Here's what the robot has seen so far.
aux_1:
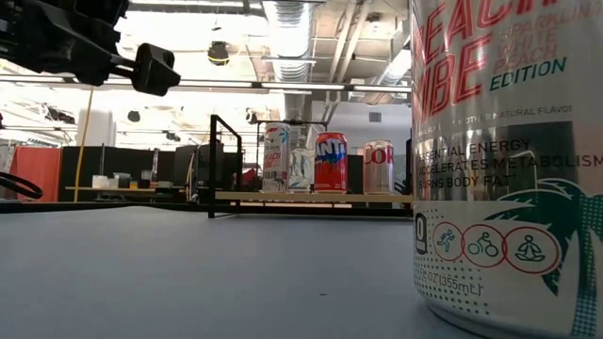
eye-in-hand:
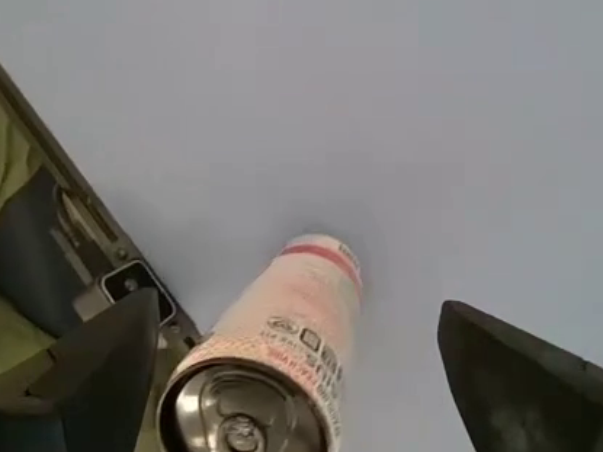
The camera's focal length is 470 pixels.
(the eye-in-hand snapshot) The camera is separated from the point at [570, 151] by 23 centimeters.
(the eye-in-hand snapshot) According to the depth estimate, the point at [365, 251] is 25 centimeters from the camera.
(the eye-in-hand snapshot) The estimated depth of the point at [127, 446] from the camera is 8 centimeters.
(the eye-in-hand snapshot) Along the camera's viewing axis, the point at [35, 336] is 51 centimeters out.
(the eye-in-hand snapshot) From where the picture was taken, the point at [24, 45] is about 29 centimeters away.
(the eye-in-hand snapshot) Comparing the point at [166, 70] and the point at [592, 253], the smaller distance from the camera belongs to the point at [592, 253].
